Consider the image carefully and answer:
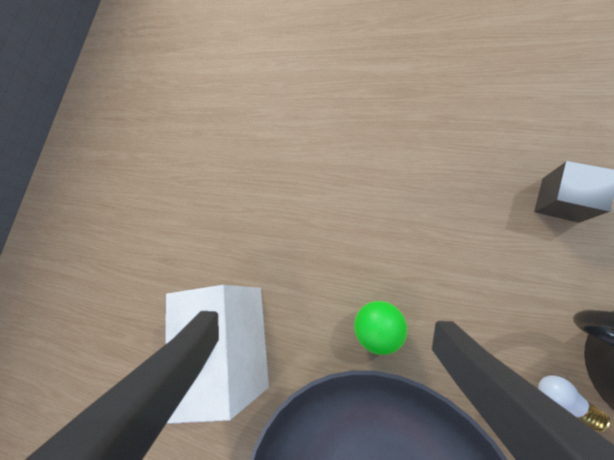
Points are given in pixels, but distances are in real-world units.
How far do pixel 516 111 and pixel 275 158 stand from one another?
0.25 m

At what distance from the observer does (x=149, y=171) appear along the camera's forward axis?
1.179ft

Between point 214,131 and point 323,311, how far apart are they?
255 mm

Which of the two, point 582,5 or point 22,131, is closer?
point 582,5

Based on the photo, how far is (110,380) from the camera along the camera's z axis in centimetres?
30.4

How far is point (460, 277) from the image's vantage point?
0.25 m

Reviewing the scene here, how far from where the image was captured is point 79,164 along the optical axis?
0.39 metres

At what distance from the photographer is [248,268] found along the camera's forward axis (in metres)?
0.30

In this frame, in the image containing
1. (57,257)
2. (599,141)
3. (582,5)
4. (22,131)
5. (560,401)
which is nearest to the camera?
(560,401)

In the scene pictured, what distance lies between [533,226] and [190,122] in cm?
39.4

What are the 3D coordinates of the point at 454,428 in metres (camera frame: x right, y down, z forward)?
(0.108, 0.146, 0.204)

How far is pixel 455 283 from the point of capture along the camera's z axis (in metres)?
0.25

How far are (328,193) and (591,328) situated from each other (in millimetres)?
226

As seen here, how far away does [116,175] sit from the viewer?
0.37 meters

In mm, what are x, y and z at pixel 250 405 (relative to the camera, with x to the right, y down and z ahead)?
(-54, 166, 264)

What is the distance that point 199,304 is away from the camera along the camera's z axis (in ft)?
0.71
